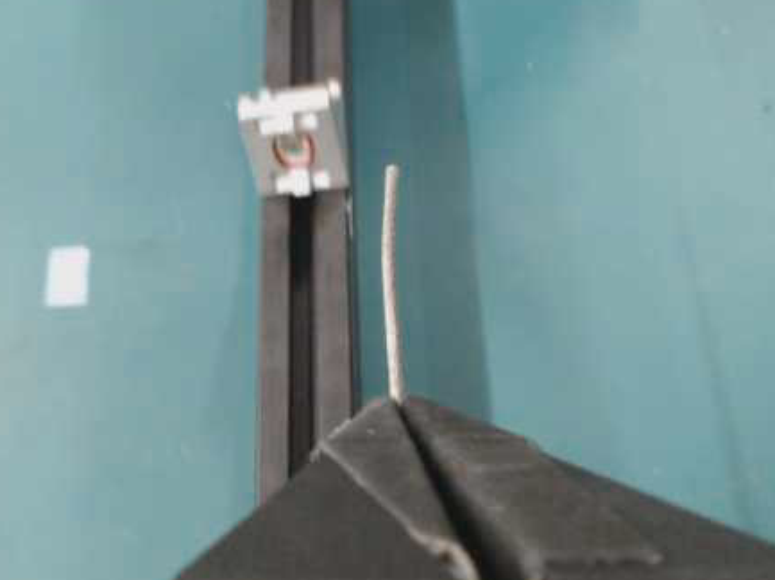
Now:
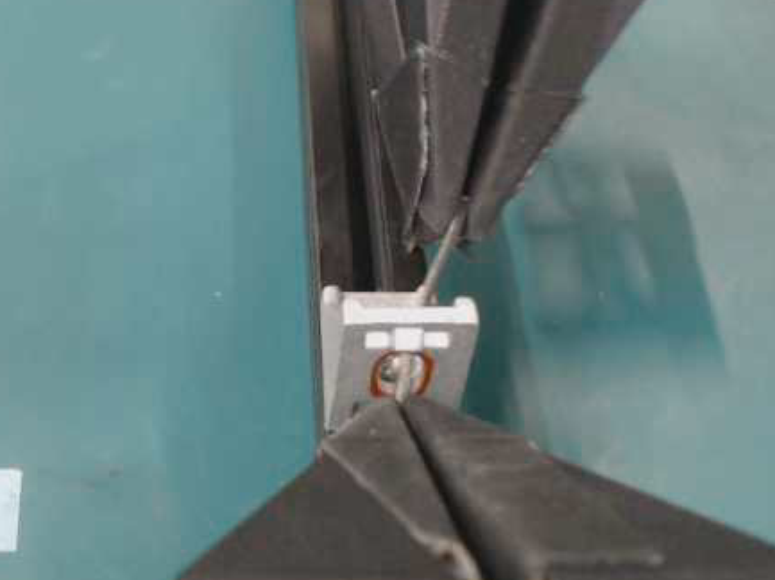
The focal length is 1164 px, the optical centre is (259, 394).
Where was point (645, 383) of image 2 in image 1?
[557, 133]
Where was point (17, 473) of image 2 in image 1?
[85, 249]
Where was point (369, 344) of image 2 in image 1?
[264, 131]
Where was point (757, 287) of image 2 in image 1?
[666, 41]
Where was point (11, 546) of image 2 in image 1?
[84, 300]
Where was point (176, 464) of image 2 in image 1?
[193, 233]
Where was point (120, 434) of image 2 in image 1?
[154, 215]
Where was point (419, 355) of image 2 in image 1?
[302, 135]
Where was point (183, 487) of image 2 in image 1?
[197, 249]
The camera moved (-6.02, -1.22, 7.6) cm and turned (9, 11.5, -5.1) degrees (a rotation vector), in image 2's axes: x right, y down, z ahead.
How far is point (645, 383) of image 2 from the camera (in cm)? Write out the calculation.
Match in image 1: (557, 133)
Lens distortion: small
Without the rotation = (557, 133) rotated by (-9, -11.5, 5.1) degrees = (326, 341)
Parallax in x = 326 − 645 = -319 px
Pixels from centre = 326 − 259 = 67 px
Depth = (focal length × move right − pixels from centre × move ahead) ÷ parallax = (1164 × (-6.02) − 67 × 7.6) ÷ (-319) = (-7007.28 − 509.2) ÷ (-319) = -7516.48 ÷ (-319) = 23.6 cm
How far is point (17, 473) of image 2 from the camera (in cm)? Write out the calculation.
Match in image 1: (85, 249)
Lens distortion: small
Without the rotation = (85, 249) rotated by (-9, -11.5, 5.1) degrees = (-156, 404)
Parallax in x = -156 − 17 = -173 px
Pixels from centre = -156 − 259 = -415 px
Depth = (focal length × move right − pixels from centre × move ahead) ÷ parallax = (1164 × (-6.02) − (-415) × 7.6) ÷ (-173) = (-7007.28 − (-3154)) ÷ (-173) = -3853.28 ÷ (-173) = 22.3 cm
